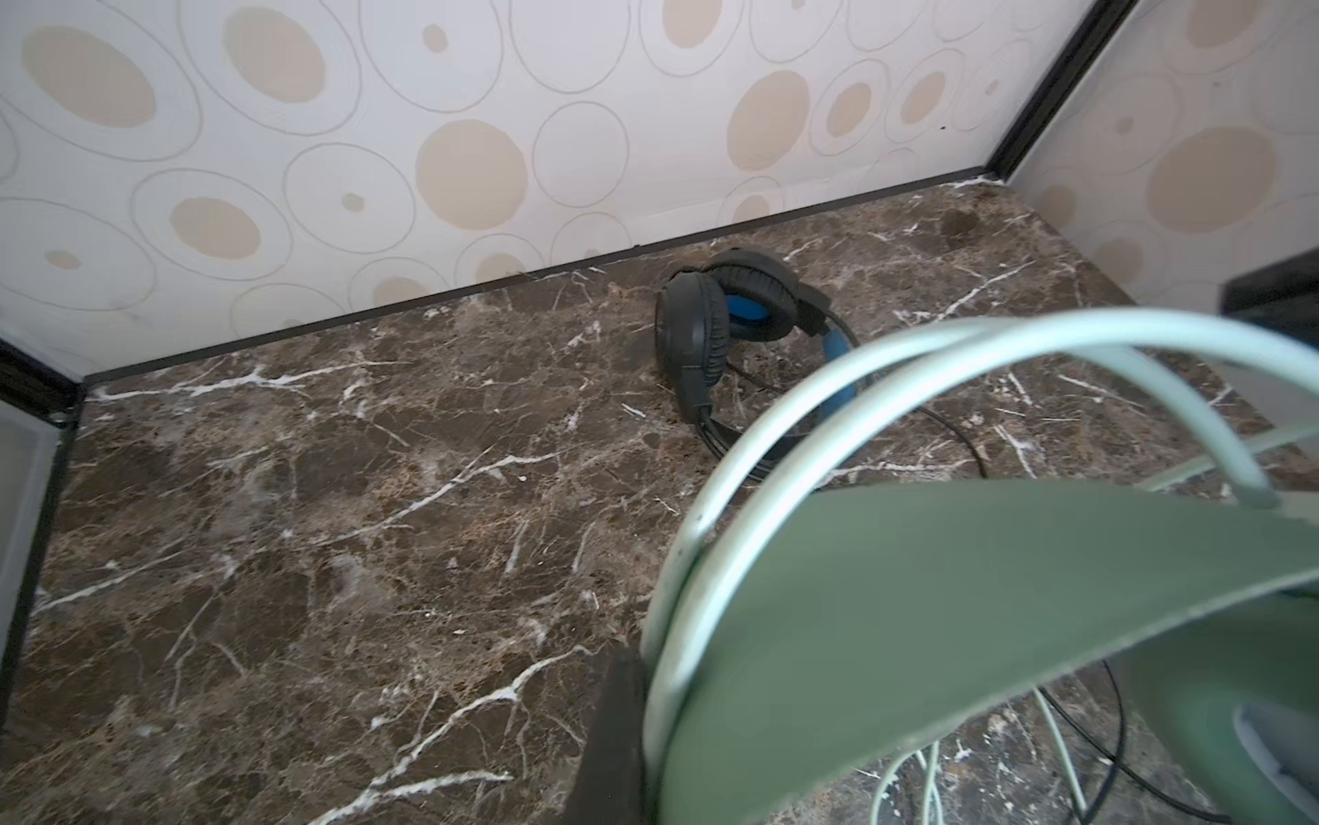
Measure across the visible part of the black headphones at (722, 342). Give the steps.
True size ≈ 15.2 cm
Opposite edges: (672, 385), (798, 280)
Apparent size = sqrt((798 - 672)^2 + (385 - 280)^2) = 164 px
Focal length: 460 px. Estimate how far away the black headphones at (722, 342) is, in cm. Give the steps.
Depth = focal length * true size / apparent size = 460 * 15.2 / 164 = 42.6 cm
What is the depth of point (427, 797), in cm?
30.1
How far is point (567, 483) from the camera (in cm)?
41.0
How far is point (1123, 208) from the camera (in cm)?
60.4
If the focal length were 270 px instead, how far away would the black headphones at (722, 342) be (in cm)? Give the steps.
Depth = focal length * true size / apparent size = 270 * 15.2 / 164 = 25.0 cm
